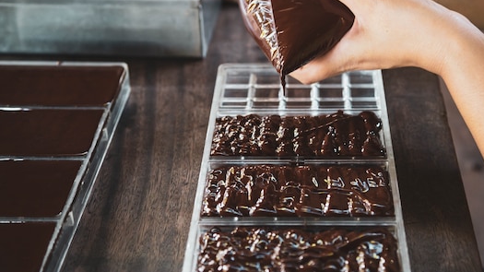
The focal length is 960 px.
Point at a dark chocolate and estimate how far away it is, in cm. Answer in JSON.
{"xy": [298, 191], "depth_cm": 79.4}
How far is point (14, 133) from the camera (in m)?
0.85
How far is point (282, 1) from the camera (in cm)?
81.8
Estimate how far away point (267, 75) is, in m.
0.95
